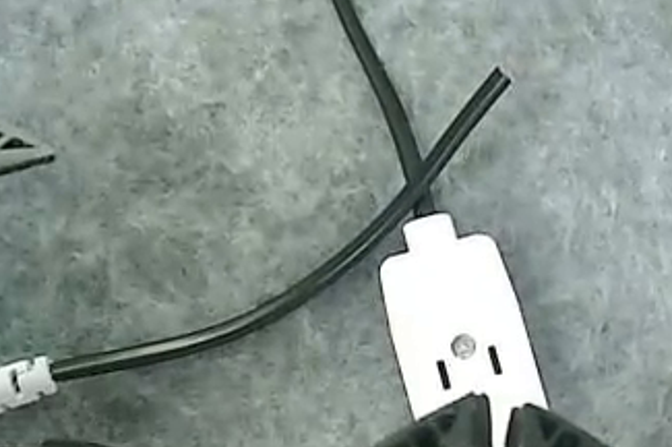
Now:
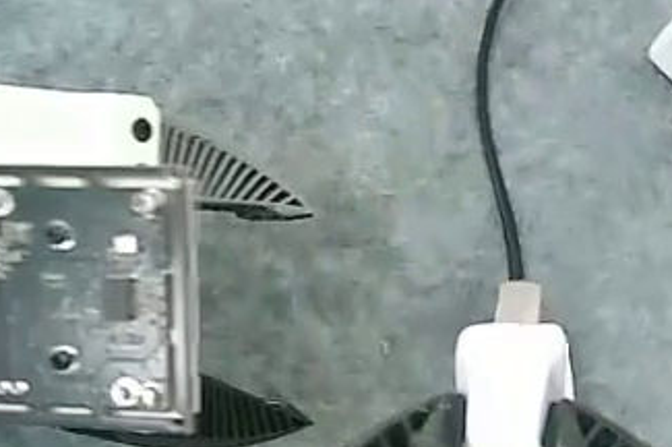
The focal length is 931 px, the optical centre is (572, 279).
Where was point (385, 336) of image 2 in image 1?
[253, 298]
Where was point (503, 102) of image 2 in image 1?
out of view
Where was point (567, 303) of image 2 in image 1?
[498, 198]
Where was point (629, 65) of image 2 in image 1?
out of view
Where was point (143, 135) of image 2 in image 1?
out of view
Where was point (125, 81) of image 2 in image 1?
out of view
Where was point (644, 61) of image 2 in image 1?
out of view
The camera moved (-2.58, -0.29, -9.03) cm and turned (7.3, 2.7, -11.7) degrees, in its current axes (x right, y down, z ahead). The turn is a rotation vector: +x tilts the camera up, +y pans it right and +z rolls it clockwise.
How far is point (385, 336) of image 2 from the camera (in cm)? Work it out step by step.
Same point in image 1: (253, 298)
Lens distortion: small
Without the rotation = (253, 298) rotated by (-7.3, -2.7, 11.7) degrees = (192, 347)
Shift in x = 192 - 385 = -193 px
Pixels from centre = 192 - 572 = -380 px
Depth = (focal length * move right - pixels from centre * move ahead) / shift = (931 * (-2.58) - (-380) * (-9.03)) / (-193) = (-2401.98 - 3431.4) / (-193) = -5833.38 / (-193) = 30.2 cm
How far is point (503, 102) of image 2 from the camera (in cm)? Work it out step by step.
Same point in image 1: out of view, so can't triangulate
Depth ~ 32.6 cm
